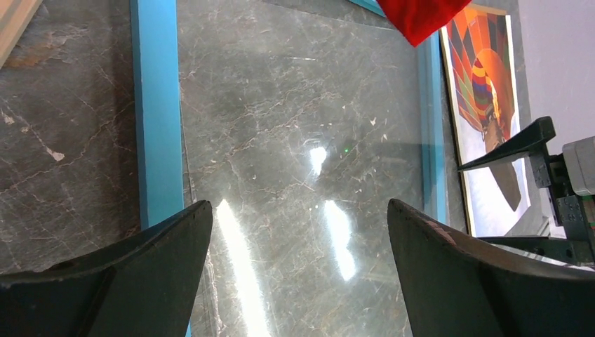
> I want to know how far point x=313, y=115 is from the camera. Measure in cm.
27.0 cm
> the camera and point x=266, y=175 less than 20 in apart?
Yes
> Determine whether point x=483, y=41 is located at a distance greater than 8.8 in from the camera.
Yes
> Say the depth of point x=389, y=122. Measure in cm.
34.1 cm
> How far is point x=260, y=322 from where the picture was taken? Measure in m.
0.229 m
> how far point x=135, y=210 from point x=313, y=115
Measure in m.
0.160 m
